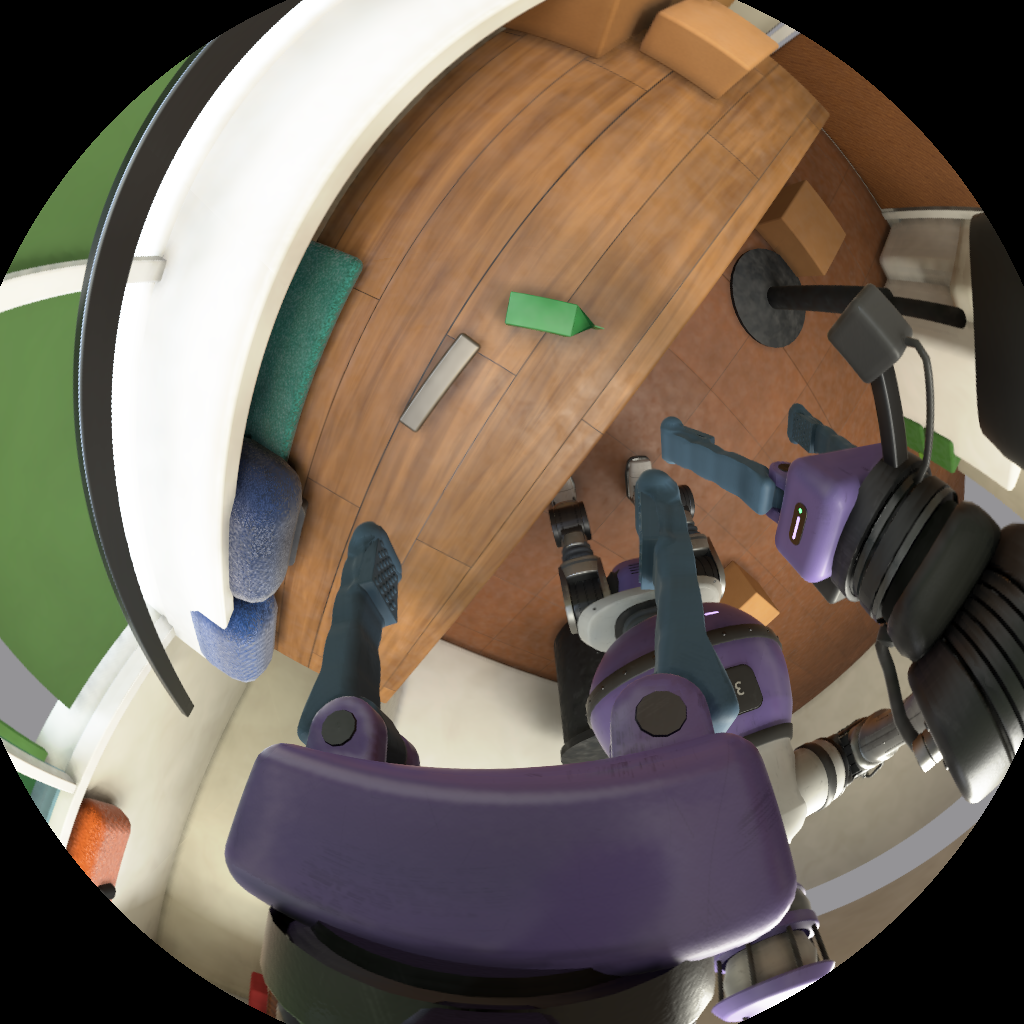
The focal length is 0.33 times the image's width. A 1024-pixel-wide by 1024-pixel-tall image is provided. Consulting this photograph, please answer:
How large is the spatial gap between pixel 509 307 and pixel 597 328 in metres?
0.133

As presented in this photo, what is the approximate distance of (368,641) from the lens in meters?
0.092

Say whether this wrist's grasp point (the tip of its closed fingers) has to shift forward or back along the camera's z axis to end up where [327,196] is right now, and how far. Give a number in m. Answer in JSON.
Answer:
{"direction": "forward", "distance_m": 0.082}

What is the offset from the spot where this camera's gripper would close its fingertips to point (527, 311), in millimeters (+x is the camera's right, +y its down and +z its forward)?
(23, -284, 276)

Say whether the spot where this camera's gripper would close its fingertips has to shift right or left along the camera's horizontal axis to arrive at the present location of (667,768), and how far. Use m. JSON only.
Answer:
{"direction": "right", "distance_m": 0.021}

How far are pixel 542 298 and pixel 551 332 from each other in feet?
0.170

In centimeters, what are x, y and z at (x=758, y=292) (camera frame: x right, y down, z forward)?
(98.0, -87.3, 88.3)

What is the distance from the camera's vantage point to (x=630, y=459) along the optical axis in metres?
1.285

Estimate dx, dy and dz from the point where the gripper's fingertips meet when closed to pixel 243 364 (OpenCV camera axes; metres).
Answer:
(-0.329, -0.187, 0.158)

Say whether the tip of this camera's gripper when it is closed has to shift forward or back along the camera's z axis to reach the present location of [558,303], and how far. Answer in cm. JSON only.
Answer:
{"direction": "forward", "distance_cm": 27.0}

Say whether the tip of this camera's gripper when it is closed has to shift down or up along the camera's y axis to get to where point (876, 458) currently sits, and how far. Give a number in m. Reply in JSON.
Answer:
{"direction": "up", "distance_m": 0.029}

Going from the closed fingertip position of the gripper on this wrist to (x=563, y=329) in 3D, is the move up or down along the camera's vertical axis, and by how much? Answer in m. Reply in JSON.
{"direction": "up", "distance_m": 0.262}

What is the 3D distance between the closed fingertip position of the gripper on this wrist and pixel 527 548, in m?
1.398

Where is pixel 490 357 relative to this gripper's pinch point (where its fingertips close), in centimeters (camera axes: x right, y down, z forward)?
(-3.2, -24.7, 35.4)

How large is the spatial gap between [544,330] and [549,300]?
4.5cm

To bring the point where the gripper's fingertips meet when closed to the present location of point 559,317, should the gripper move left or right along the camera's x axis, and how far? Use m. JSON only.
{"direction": "right", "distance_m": 0.068}

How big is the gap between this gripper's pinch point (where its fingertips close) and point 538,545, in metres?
1.391

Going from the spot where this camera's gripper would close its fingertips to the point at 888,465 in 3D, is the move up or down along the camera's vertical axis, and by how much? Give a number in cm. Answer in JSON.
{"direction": "up", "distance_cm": 2.2}

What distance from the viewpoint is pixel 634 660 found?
19.59 inches

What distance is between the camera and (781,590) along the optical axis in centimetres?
169.7
